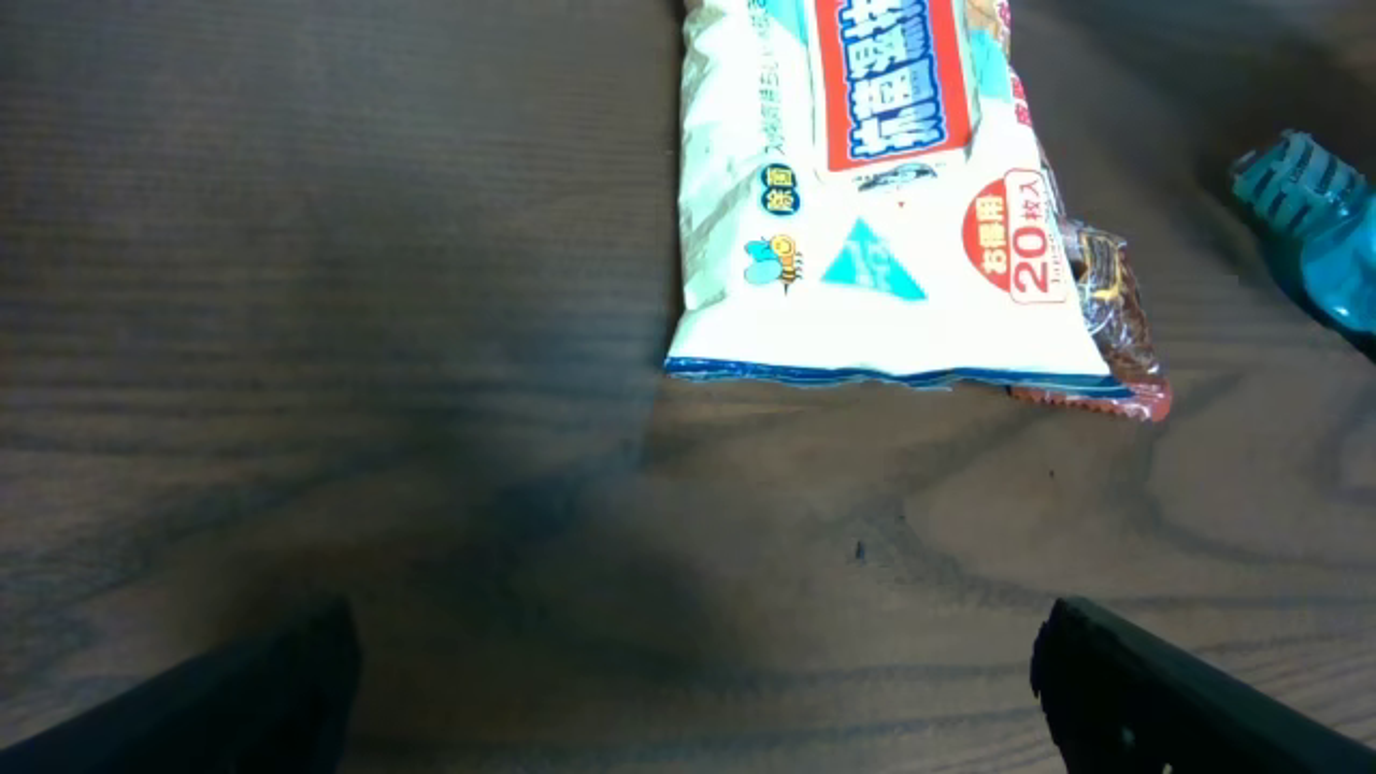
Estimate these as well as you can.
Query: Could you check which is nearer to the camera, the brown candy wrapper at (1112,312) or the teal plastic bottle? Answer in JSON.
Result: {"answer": "brown candy wrapper"}
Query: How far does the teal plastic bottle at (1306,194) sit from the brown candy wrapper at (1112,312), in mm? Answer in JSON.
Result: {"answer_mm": 146}
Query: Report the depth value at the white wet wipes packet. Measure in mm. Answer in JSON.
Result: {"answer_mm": 200}
